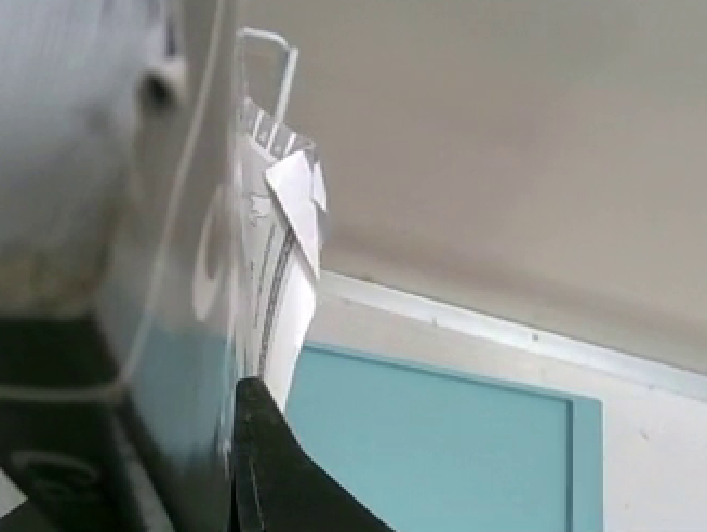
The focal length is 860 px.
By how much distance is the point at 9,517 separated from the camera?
84 mm

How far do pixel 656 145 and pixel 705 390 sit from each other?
23.9cm

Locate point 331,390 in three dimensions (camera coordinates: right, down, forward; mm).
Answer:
(-10, 56, 385)

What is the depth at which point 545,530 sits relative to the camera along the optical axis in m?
0.376

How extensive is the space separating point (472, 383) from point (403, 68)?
0.497ft

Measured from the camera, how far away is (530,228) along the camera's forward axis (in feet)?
1.673

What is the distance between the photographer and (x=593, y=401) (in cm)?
40.8

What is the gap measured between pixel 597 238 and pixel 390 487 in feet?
0.700

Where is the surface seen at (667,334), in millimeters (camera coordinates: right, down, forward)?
(201, 45, 582)

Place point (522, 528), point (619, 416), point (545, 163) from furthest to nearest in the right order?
1. point (619, 416)
2. point (545, 163)
3. point (522, 528)

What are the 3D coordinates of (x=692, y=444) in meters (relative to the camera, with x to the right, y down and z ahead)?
(0.217, 0.116, 0.579)

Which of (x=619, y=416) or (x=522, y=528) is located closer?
(x=522, y=528)

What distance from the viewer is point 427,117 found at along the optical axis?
1.450 feet

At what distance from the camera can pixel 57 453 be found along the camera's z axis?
5.9 cm

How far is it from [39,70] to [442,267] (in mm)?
523

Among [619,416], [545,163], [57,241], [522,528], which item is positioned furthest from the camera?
[619,416]

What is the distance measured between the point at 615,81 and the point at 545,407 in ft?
0.492

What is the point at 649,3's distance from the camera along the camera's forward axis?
358 mm

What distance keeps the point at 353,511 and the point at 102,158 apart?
2.09 inches

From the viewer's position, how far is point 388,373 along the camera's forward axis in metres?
0.396

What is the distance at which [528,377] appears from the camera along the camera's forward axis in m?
0.581

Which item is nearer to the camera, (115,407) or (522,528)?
(115,407)

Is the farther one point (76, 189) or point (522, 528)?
point (522, 528)
